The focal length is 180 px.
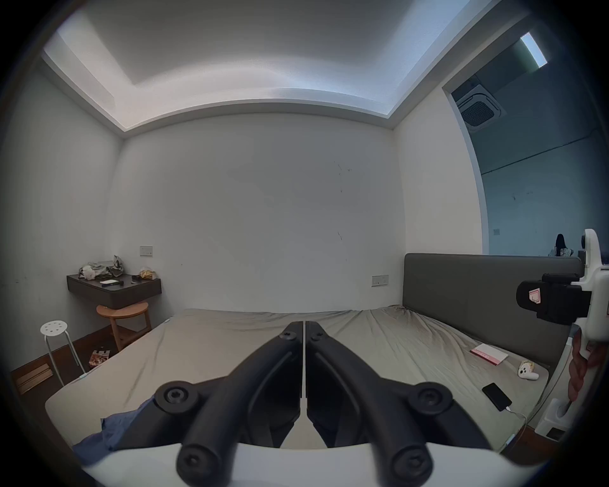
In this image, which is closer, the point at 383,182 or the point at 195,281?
the point at 195,281

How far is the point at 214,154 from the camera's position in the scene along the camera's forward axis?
1.388m

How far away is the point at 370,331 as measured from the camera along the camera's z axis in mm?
1034

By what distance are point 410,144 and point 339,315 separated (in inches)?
66.54

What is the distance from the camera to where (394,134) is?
62.42 inches

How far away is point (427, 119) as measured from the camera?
41.54 inches

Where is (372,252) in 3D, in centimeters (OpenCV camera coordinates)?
(58.8, 7.4, 150.3)

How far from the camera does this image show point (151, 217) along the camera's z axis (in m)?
1.294

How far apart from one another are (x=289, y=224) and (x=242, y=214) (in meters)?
0.394

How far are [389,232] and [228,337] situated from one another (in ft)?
5.005

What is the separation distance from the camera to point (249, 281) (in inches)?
54.53

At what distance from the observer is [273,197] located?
4.693 ft

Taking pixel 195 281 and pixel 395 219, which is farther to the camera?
pixel 395 219

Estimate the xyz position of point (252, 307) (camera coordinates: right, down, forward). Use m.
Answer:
(-0.426, 0.513, 1.379)

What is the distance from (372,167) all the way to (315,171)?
0.560 metres

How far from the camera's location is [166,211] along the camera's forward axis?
4.323 feet

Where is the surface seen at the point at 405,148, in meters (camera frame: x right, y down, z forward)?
(0.998, -0.948, 1.440)

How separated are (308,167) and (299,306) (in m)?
1.174

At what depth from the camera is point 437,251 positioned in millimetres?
1142

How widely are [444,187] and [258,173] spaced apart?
149.6cm
